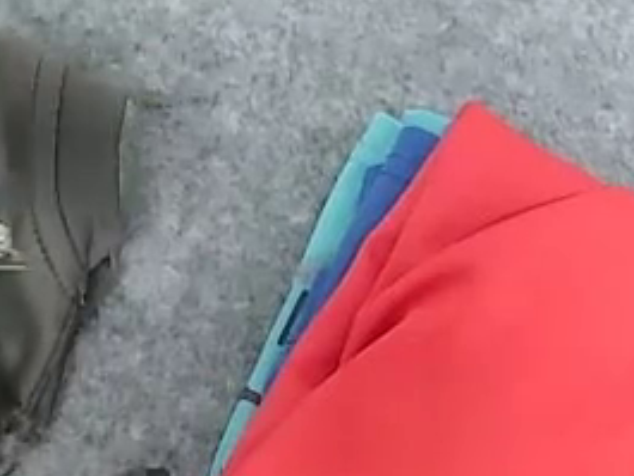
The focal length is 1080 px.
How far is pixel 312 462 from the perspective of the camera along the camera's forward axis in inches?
10.89

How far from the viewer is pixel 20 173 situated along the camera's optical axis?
0.312 metres

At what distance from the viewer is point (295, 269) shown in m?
0.341

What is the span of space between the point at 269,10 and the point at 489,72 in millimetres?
81

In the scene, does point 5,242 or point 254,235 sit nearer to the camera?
point 5,242

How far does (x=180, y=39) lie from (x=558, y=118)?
13.8cm

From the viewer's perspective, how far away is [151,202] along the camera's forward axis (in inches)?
12.93

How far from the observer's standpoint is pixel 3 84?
314 mm

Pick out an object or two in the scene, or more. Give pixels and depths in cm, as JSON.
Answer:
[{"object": "folded red shirt", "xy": [561, 448], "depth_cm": 29.2}]

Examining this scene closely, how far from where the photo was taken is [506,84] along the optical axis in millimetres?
384

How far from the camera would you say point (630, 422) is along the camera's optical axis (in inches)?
11.66

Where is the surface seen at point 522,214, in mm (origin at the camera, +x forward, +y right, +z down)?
(297, 55, -6)

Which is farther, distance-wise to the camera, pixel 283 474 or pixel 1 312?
pixel 1 312

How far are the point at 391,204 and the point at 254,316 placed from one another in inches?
2.20

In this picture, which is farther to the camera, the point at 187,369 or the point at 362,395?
the point at 187,369

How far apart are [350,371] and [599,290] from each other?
7.2 cm

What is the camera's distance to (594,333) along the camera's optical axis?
297 mm

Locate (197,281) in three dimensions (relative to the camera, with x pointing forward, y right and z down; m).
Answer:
(0.329, -0.037, 0.013)
